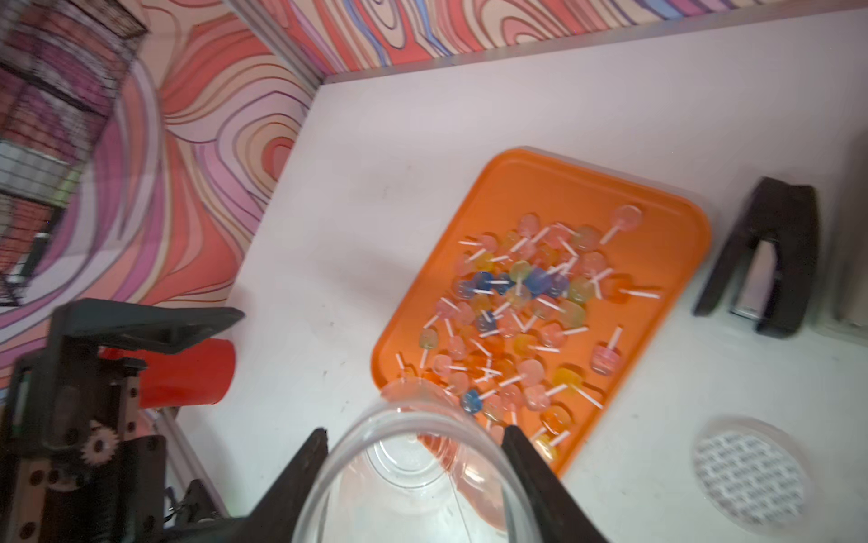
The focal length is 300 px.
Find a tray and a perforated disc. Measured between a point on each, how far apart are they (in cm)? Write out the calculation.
Tray: at (540, 178), depth ≈ 33.8 cm
Perforated disc: at (748, 472), depth ≈ 20.5 cm
Offset across the image ≈ 23.9 cm
Depth offset = 33.8 - 20.5 = 13.3 cm
Distance = sqrt(offset across the image^2 + depth offset^2) = sqrt(23.9^2 + 13.3^2) = 27.4 cm
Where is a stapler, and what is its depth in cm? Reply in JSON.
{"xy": [760, 264], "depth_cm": 21.3}
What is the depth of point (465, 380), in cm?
31.5
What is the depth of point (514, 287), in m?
0.312
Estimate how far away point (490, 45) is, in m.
0.457
